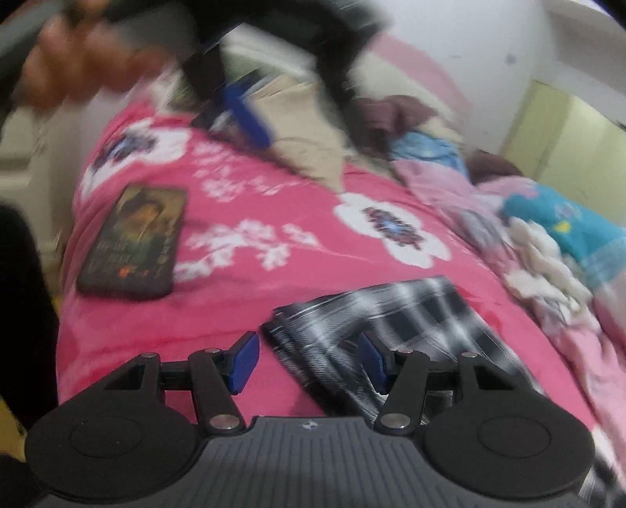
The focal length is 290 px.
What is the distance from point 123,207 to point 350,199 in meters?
0.40

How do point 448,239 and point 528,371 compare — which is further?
point 448,239

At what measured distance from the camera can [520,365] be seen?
0.26m

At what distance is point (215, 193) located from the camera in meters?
0.33

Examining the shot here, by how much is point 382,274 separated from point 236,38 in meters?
0.84

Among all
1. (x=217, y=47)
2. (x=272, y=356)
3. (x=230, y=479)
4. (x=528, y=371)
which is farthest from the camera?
(x=528, y=371)

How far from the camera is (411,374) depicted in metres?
0.08

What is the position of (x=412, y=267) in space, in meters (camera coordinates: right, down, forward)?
(0.143, 0.000, 0.397)

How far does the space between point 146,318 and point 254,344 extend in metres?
0.09

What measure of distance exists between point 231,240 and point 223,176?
16.2 cm

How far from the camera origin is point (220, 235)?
0.26m

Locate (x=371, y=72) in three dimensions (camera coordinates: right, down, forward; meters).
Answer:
(0.234, -0.757, 0.930)

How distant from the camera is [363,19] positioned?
0.08 m

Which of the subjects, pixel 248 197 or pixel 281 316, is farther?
pixel 248 197

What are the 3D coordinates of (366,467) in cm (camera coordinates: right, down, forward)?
(1.0, 3.6, 4.2)

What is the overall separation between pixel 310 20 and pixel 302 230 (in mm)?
262

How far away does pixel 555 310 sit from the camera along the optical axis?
41.3 centimetres

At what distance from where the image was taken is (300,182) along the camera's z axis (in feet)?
1.61

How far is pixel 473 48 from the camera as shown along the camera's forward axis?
1.08 meters

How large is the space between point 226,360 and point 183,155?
1.255ft

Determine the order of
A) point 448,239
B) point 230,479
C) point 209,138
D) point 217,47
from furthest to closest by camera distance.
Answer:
point 448,239 → point 209,138 → point 217,47 → point 230,479

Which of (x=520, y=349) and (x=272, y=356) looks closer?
(x=272, y=356)

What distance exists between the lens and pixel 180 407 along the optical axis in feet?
0.39
